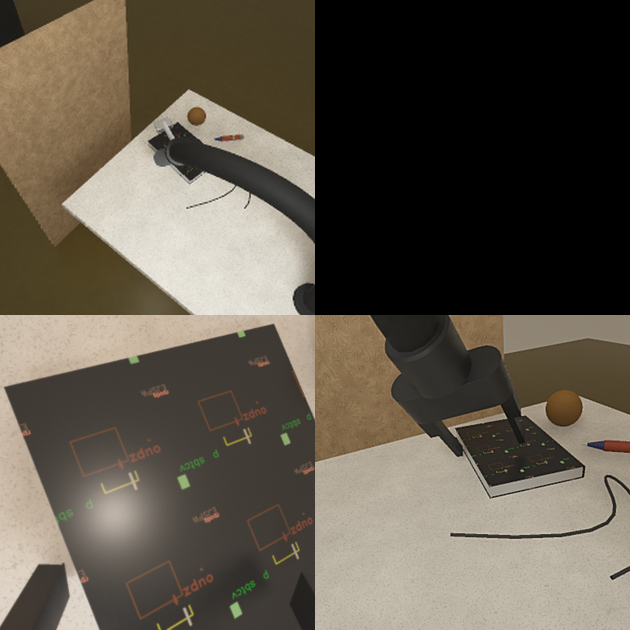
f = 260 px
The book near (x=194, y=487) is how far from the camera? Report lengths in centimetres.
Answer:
Approx. 11.7 centimeters
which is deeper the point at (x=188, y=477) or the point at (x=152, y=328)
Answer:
The point at (x=152, y=328)
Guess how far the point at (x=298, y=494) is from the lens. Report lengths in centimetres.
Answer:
Approx. 13.0 centimeters
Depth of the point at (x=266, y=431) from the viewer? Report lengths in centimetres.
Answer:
Approx. 13.1 centimeters
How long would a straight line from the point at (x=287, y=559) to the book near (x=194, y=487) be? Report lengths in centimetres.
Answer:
Approx. 6.0 centimeters
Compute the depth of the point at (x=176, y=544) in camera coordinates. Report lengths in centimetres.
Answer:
Approx. 11.2 centimeters
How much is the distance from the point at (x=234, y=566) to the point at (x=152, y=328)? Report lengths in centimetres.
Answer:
Approx. 13.4 centimeters
